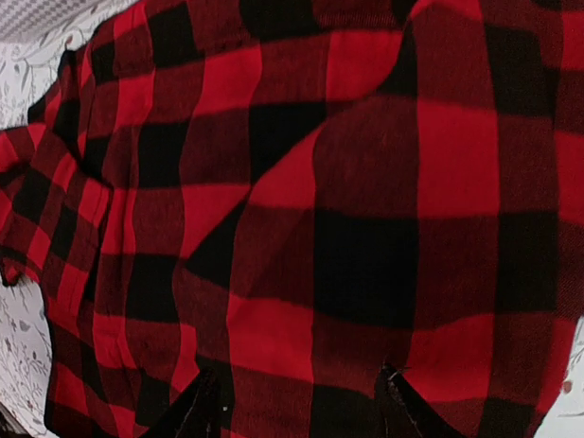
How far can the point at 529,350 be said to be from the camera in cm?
9.4

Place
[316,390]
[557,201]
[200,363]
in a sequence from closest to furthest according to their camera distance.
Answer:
[557,201] → [316,390] → [200,363]

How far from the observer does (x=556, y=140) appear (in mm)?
97

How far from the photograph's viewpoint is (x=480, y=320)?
0.347ft

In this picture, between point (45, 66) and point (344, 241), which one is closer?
point (344, 241)

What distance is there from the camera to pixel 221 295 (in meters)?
0.15

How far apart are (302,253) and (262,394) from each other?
71 millimetres

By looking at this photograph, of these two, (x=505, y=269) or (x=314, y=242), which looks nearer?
(x=505, y=269)

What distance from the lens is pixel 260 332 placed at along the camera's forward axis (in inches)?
5.40

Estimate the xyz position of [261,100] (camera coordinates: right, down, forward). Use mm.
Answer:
(-15, -60, 156)

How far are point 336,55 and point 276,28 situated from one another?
3.8cm

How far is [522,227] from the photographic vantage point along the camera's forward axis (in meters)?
0.10

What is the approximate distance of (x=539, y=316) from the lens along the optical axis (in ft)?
0.31

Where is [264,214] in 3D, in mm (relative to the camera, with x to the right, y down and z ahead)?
(-12, -2, 145)

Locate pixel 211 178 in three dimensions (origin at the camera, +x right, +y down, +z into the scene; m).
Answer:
(-0.042, -0.021, 0.164)

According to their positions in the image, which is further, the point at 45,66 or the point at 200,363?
the point at 45,66

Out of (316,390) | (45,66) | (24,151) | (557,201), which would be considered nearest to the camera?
(557,201)

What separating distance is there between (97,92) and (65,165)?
0.06 metres

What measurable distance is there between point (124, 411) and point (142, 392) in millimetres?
35

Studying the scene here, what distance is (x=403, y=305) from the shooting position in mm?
118

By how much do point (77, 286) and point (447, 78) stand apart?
0.25m

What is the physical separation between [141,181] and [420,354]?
17.4 centimetres

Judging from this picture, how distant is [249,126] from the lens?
158 mm
